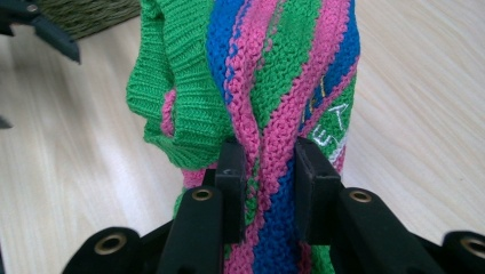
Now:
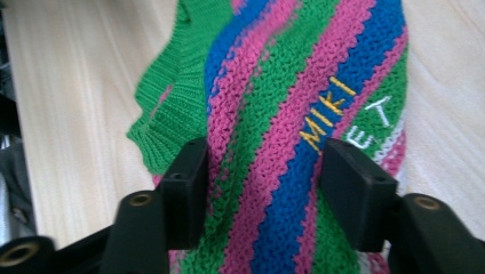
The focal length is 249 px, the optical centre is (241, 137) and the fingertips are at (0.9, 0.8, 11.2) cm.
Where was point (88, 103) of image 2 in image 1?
[44, 160]
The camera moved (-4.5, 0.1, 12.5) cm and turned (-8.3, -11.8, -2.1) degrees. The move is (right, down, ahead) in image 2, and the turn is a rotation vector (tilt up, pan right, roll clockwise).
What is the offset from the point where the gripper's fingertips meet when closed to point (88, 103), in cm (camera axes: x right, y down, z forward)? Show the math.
Same point in image 1: (44, 160)
Lens distortion: small, but the point shifts too little to triangulate reliably
Estimated depth ≈ 16.2 cm
Right of the camera = (x - centre x) * depth / focal length = (88 - 241) * 16.2 / 249 = -10.0 cm
Down from the camera = (y - centre y) * depth / focal length = (103 - 137) * 16.2 / 249 = -2.2 cm
From the fingertips = (right, down, depth) - fingertips = (-10.0, -2.2, 16.2) - (0.9, 0.8, 11.2) = (-10.9, -3.0, 5.0) cm
Between the fingers? no
